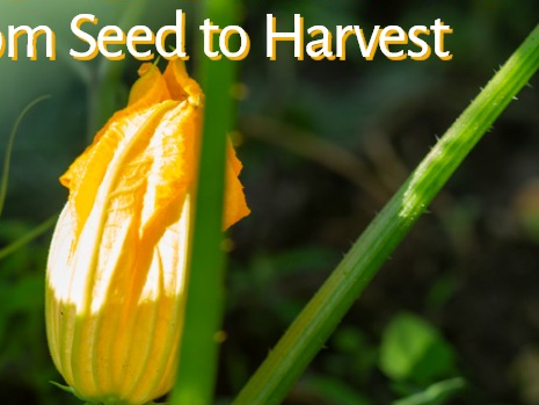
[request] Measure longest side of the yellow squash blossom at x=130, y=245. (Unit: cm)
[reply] 11.5 centimetres, roughly.
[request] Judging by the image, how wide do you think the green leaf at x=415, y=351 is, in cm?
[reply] Somewhere near 3.0 centimetres.
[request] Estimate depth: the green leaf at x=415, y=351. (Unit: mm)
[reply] The green leaf at x=415, y=351 sits about 794 millimetres away.
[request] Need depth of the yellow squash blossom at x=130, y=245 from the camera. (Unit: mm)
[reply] Looks like 568 millimetres.
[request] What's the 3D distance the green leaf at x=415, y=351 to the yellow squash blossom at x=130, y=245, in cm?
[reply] Roughly 26.1 centimetres.
